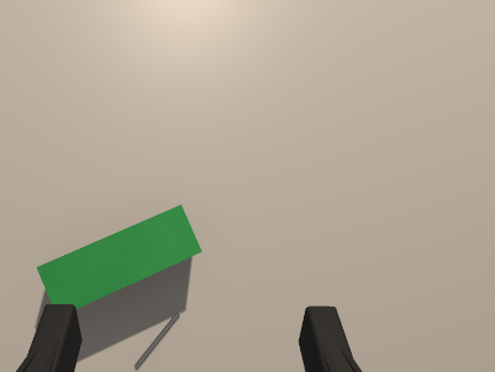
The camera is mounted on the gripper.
Within 40 mm, is the end effector aimed at the block? Yes or no?
Answer: No
Must the end effector translate rightward to align with the driver bit? Yes or no?
Answer: No
The gripper must shift which way to line up with the surface at [5, 274], left or right? Tell me briefly.
Answer: The answer is left.
Where along the depth axis is the surface at [125, 323], counting from the camera? [mm] Tell me briefly.
Answer: It's roughly 320 mm from the lens.
